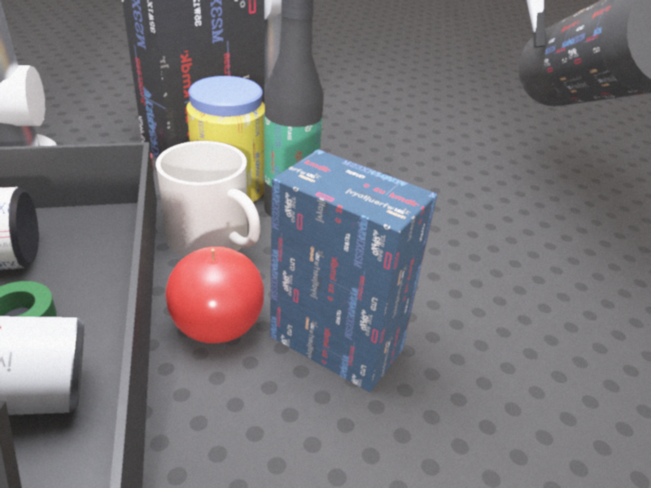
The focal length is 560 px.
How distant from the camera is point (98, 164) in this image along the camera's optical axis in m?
0.592

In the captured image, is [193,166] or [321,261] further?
[193,166]

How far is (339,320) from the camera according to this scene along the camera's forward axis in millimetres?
423

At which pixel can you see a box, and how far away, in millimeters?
(345, 263), 390 millimeters

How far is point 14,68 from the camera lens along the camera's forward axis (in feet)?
1.917

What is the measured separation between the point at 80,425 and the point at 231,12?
484 millimetres

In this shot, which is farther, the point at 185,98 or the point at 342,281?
the point at 185,98

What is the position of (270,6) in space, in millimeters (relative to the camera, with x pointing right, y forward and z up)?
(-72, 741, 314)

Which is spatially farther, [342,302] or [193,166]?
[193,166]

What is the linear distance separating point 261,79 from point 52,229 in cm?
32.9

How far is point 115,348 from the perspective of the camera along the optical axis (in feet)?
1.510

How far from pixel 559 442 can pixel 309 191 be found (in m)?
0.265

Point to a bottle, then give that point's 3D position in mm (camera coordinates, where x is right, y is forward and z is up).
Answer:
(292, 97), at (-32, 540, 141)

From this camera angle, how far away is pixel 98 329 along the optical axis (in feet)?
1.559

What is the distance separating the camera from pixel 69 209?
0.611 meters

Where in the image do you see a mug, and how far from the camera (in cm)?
[207,202], 52.2 cm

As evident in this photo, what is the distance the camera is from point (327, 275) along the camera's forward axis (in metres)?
0.406

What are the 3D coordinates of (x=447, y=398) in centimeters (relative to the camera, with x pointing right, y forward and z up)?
(9.7, 44.6, -12.3)

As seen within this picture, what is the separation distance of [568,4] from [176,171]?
4.571ft

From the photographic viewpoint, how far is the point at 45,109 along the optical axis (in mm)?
808
